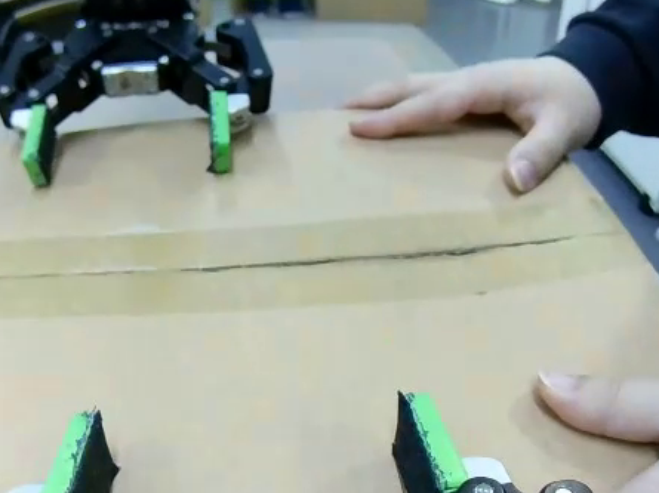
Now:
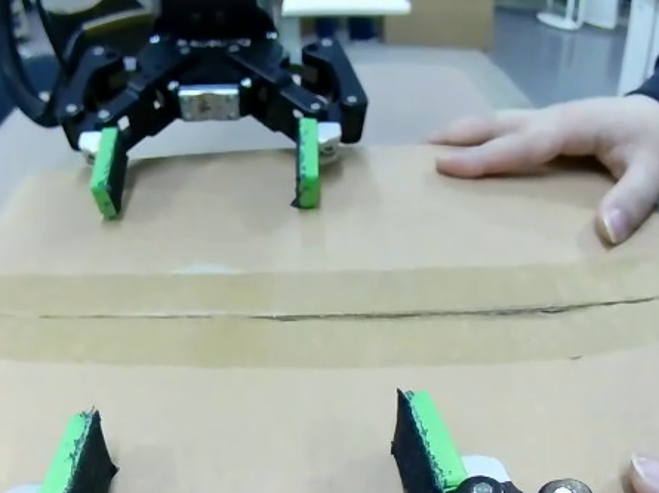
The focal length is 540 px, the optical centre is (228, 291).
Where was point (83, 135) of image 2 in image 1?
[15, 113]
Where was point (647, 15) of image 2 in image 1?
out of view
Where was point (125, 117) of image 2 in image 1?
[53, 95]
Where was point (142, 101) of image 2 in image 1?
[69, 80]
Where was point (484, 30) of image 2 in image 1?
[418, 4]
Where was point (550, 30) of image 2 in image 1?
[485, 3]
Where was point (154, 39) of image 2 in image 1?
[80, 23]
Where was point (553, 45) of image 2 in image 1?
[488, 18]
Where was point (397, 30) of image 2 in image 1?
[329, 6]
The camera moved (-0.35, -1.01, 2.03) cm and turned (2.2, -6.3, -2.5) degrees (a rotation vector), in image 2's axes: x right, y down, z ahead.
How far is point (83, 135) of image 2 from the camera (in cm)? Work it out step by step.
Same point in image 1: (15, 113)
Lens distortion: too large to triangulate
Depth ~ 25.3 cm
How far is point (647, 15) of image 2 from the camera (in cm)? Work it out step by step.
Same point in image 1: out of view, so can't triangulate
Depth ~ 161.9 cm
